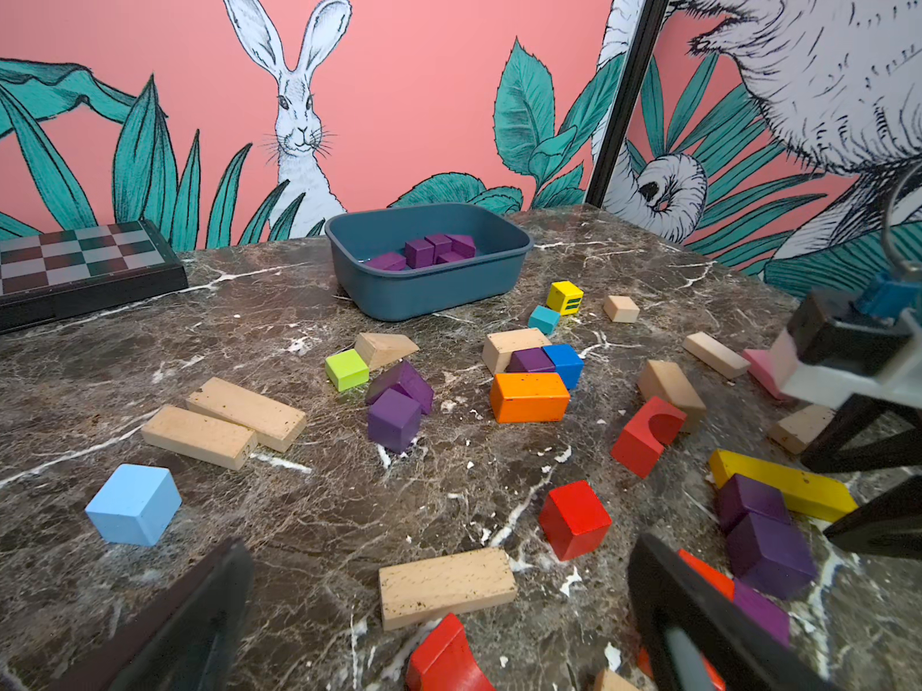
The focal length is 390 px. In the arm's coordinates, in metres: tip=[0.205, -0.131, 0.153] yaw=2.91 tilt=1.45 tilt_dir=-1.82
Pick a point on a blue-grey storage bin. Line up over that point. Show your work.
Blue-grey storage bin: pixel (426, 295)
Going straight down, the gripper lands: below the picture
Offset right in the picture ~ 0.000 m
Offset up in the picture ~ 0.328 m
Picture right, in the arm's axes = (cos(yaw), sin(yaw)) = (cos(2.91), sin(2.91)) = (-0.973, 0.230)
Picture up, in the arm's axes = (-sin(yaw), cos(yaw)) = (-0.230, -0.973)
Move = offset right * picture right + offset up * picture up = 0.000 * (-0.973, 0.230) + 0.328 * (-0.230, -0.973) = (-0.075, -0.319) m
Target = tip + move = (0.205, -0.131) + (-0.075, -0.319) = (0.130, -0.450) m
Length of the move = sqrt((-0.075)**2 + (-0.319)**2) = 0.328 m
Lined up before moving (within 0.02 m)? 0.328 >= 0.02, so no
